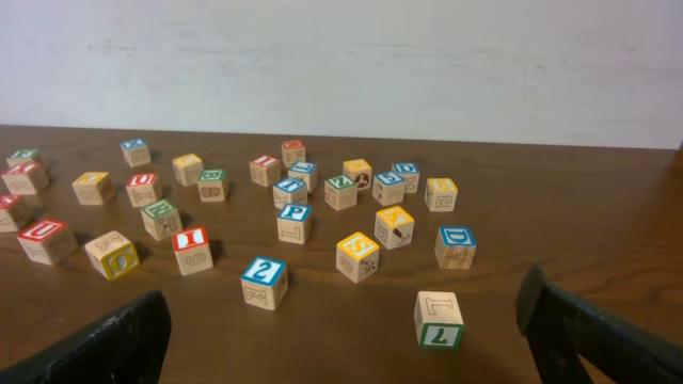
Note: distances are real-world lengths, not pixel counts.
Estimate the distance that separates the spot at (402, 188) and the spot at (223, 253). Answer in a sentence. A straight line from the spot at (402, 188) to the spot at (223, 253) would be 21.8 cm long.
Is the distance from the camera to the spot at (186, 341) greater than the distance to the spot at (649, 230)? Write 1 for yes and 0 for no. 0
Need depth of the spot at (223, 253) from the camera. Answer in a sentence. From the viewpoint of this photo, the spot at (223, 253) is 35.2 cm away.
Check if the spot at (379, 257) is closer to camera than the spot at (127, 126). Write 1 for yes and 0 for no. 1
Find the distance between the spot at (649, 230) and the spot at (561, 163). Answer in a sentence. The actual distance between the spot at (649, 230) and the spot at (561, 163) is close to 16.5 cm.
Could you work out the distance between the spot at (127, 126) and the spot at (186, 341)? Answer in a sentence. Going straight from the spot at (127, 126) to the spot at (186, 341) covers 50.5 cm.
The spot at (561, 163) is how far from the camera? Answer in a sentence. The distance between the lens and the spot at (561, 163) is 53.0 cm.
